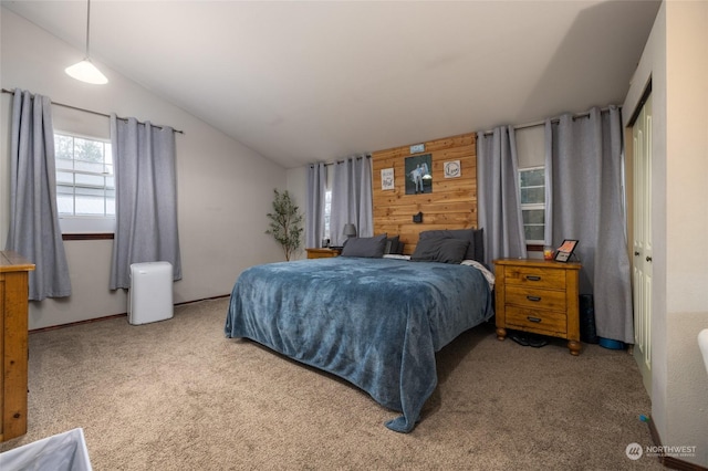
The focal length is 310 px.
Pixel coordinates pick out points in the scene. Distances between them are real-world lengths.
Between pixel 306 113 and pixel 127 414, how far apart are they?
338cm

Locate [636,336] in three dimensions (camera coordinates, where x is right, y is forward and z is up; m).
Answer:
(2.20, 2.45, -0.79)

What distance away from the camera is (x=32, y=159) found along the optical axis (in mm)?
3213

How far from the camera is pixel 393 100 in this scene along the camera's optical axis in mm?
3344

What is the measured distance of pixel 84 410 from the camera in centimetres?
179

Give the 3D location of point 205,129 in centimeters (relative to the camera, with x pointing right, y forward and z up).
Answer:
(-222, 470, 158)

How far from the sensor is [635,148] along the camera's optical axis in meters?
2.41

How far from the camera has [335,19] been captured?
2.50 meters

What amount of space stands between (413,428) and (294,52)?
313cm

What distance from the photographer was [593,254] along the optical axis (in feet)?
9.50

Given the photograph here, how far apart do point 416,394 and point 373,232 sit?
3100 mm

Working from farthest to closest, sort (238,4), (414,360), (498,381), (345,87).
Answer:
(345,87) → (238,4) → (498,381) → (414,360)

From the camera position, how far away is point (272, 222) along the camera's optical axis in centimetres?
563

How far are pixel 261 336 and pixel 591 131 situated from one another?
3474mm

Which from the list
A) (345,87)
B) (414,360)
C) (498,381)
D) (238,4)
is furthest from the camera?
(345,87)

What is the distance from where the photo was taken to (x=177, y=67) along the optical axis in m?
3.54

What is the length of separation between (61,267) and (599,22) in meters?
5.19

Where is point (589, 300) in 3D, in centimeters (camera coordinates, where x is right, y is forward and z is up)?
(210, 281, -58)

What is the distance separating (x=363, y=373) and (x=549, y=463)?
965 millimetres

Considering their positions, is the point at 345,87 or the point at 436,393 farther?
the point at 345,87

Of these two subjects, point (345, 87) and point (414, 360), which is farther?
point (345, 87)

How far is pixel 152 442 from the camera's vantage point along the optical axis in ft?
4.96

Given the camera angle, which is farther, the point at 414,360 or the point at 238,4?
the point at 238,4
